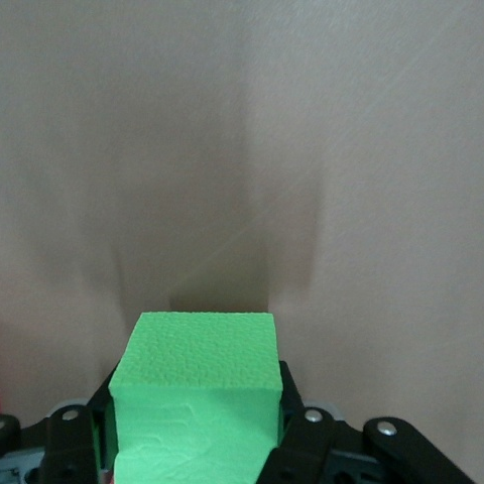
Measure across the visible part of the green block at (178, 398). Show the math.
Real span ≈ 5.3 cm
Opposite edges: (113, 398), (279, 398)
Apparent span = 279 − 113 = 166 px
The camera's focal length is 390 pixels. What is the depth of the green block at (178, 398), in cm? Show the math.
Depth = focal length × real span / apparent span = 390 × 5.3 / 166 = 12.5 cm
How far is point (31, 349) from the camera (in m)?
0.197
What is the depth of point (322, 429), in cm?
10.9
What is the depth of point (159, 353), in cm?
14.0
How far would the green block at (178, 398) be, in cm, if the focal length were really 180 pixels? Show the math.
Depth = focal length × real span / apparent span = 180 × 5.3 / 166 = 5.7 cm
